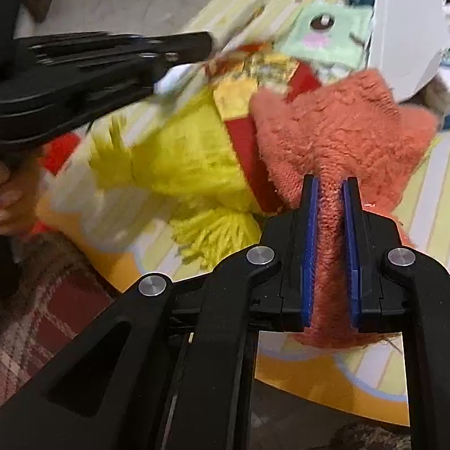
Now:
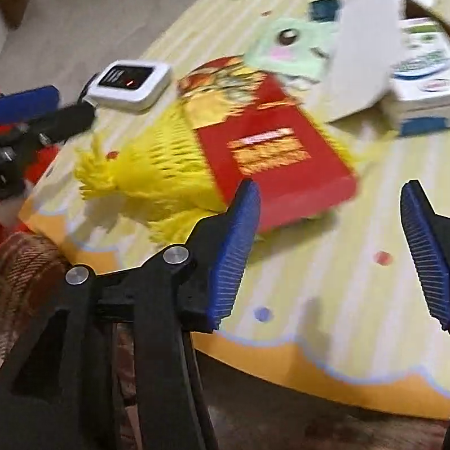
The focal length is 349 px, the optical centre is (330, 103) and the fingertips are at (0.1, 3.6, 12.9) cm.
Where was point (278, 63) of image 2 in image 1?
[312, 50]
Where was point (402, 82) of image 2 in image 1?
[449, 70]
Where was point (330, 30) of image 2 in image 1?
[367, 15]
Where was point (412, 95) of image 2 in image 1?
out of view
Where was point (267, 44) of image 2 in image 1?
[300, 31]
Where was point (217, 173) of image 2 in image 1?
[248, 169]
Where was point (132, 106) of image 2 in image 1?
[157, 97]
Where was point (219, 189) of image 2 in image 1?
[249, 187]
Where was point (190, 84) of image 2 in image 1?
[220, 70]
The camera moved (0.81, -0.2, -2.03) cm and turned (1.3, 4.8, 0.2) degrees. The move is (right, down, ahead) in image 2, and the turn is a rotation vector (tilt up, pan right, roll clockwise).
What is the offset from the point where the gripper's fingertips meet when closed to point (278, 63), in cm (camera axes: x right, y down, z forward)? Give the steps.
In image 1: (312, 50)
Lens distortion: small
Corrected for the turn = (312, 50) rotated by (-1.3, -4.8, -0.2) degrees = (282, 58)
Disparity in y = 58 − 63 = -5 px, too small to triangulate
Depth ≈ 31.8 cm
Right of the camera = (x − centre x) × depth / focal length = (278 − 330) × 31.8 / 349 = -4.7 cm
Down from the camera = (y − centre y) × depth / focal length = (63 − 103) × 31.8 / 349 = -3.6 cm
From the fingertips = (right, down, depth) − fingertips = (-4.7, -3.6, 31.8) − (0.1, 3.6, 12.9) = (-4.8, -7.2, 18.9) cm
Between the fingers? no
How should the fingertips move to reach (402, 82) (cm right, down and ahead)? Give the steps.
In image 1: (449, 70)
Lens distortion: too large to triangulate
Depth ≈ 26.2 cm
Right of the camera = (x − centre x) × depth / focal length = (402 − 330) × 26.2 / 349 = 5.4 cm
Down from the camera = (y − centre y) × depth / focal length = (82 − 103) × 26.2 / 349 = -1.6 cm
From the fingertips = (right, down, depth) − fingertips = (5.4, -1.6, 26.2) − (0.1, 3.6, 12.9) = (5.3, -5.2, 13.3) cm
Between the fingers? no
